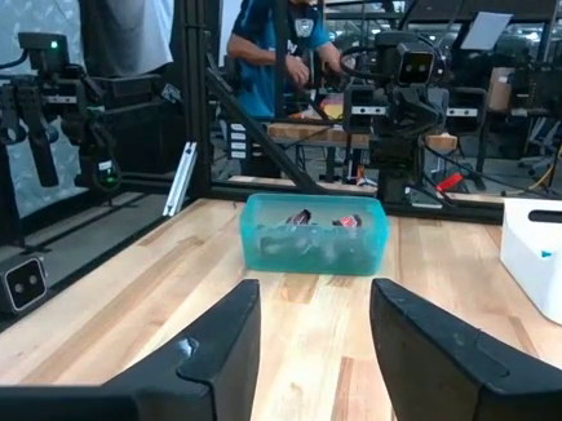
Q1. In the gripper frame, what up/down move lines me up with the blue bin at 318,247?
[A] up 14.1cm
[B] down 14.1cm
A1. B

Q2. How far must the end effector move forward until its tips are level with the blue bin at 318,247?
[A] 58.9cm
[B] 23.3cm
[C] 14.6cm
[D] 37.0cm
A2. D

